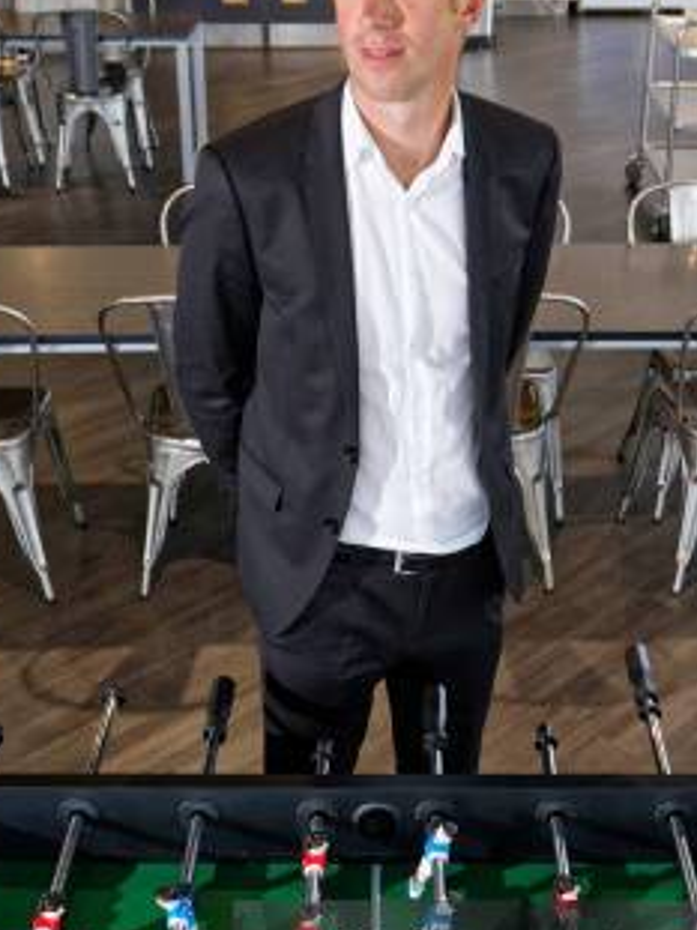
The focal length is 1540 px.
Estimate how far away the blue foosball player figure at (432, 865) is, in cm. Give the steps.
Endpoints: (444, 823), (415, 901)
Real span: about 10.0 cm
Span in the image = sqrt((444 - 415)^2 + (901 - 823)^2) = 83 px
Distance = focal length * real span / span in the image = 1540 * 10.0 / 83 = 185.5 cm
